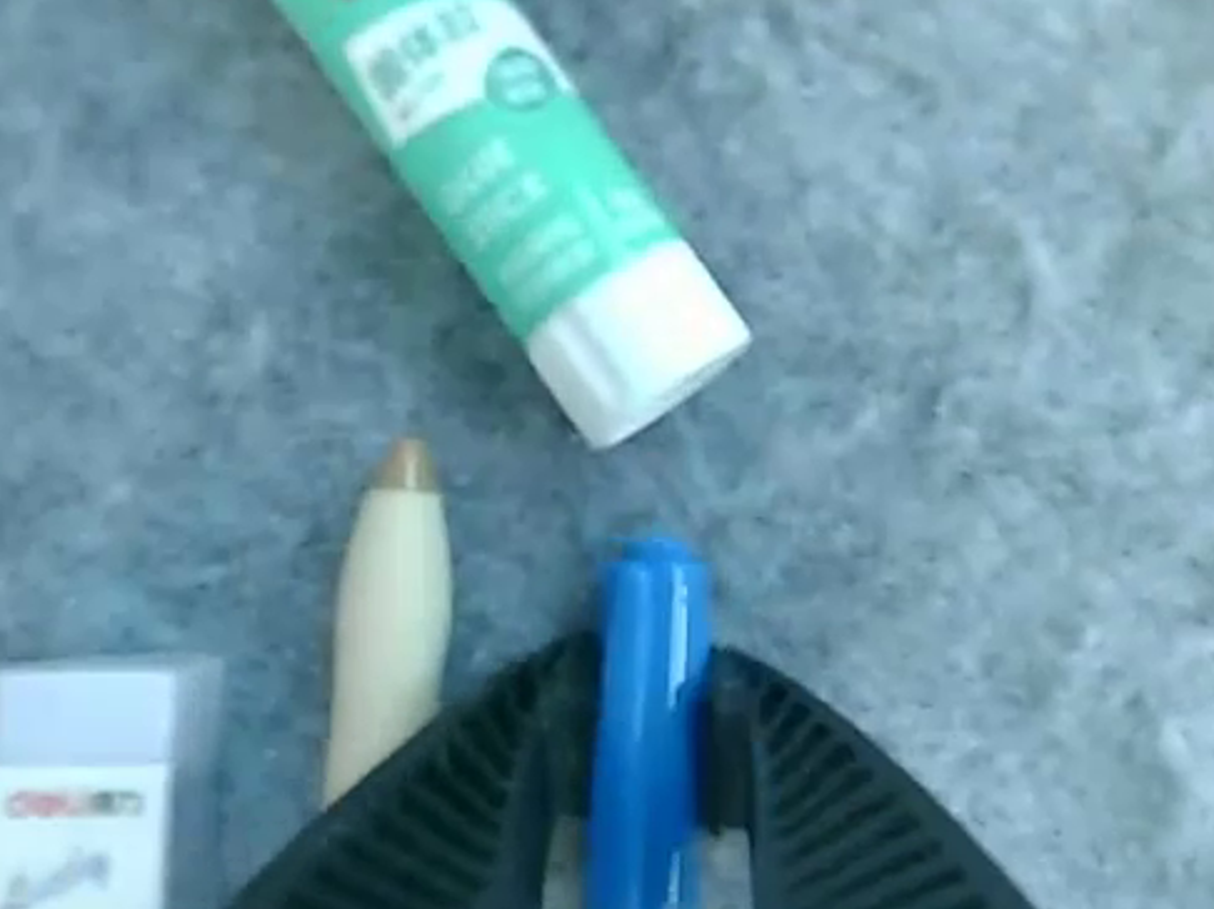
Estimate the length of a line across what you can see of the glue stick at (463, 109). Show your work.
Real span ≈ 2.0 cm
Edge pixels: (391, 161), (547, 49)
Span in pixels = √((547 - 391)² + (161 - 49)²) = 192 px
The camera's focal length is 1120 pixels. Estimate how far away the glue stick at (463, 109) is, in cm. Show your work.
Distance from the camera = focal length × real span / span in pixels = 1120 × 2.0 / 192 = 11.7 cm
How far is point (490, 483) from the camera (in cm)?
12.3
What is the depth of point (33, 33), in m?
0.120
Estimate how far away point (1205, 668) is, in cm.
13.2
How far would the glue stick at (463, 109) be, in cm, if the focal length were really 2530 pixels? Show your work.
Distance from the camera = focal length × real span / span in pixels = 2530 × 2.0 / 192 = 26.4 cm
